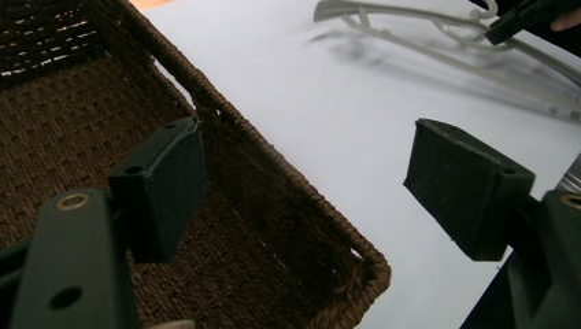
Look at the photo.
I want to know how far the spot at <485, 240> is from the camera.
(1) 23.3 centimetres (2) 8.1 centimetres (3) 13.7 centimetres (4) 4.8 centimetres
(2)

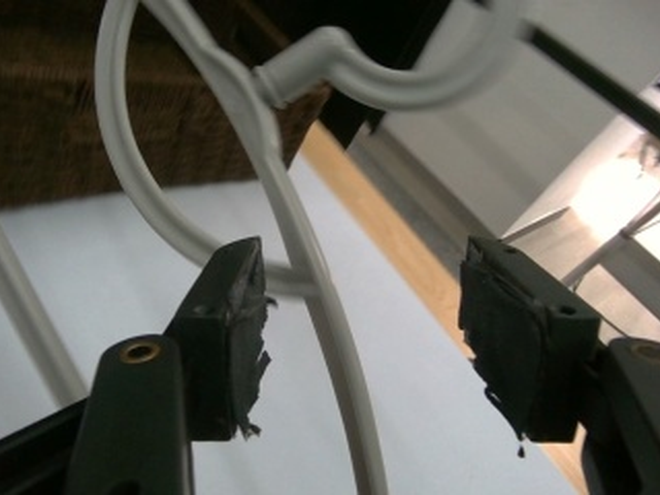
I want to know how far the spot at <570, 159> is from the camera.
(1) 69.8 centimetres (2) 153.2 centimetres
(2)

